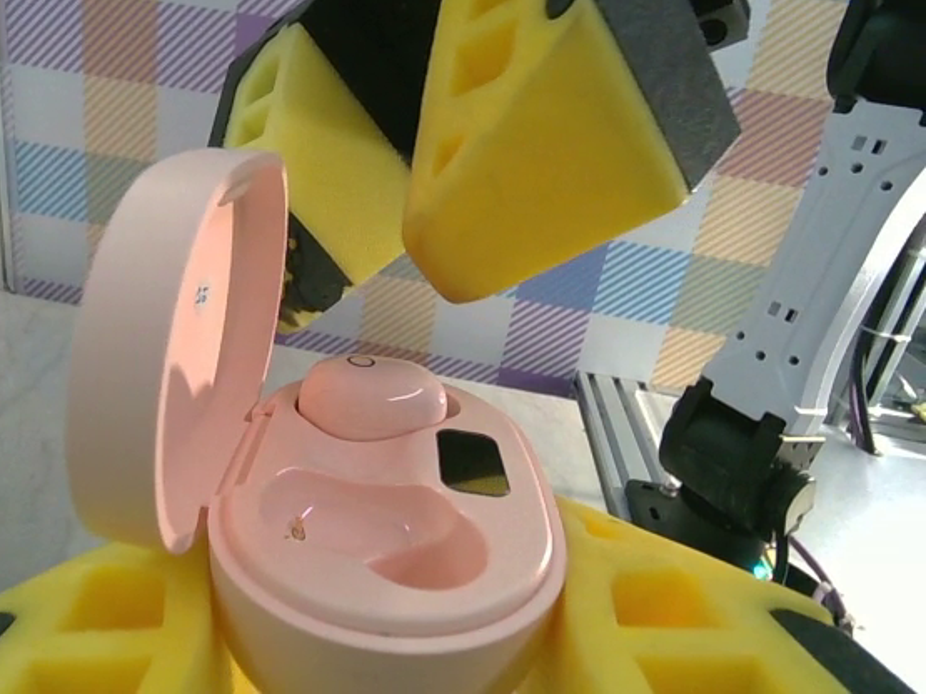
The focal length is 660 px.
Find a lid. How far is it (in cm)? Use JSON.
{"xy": [167, 361], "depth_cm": 5.6}
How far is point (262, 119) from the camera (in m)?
0.130
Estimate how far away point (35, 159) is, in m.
0.779
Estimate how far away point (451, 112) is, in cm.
8.8
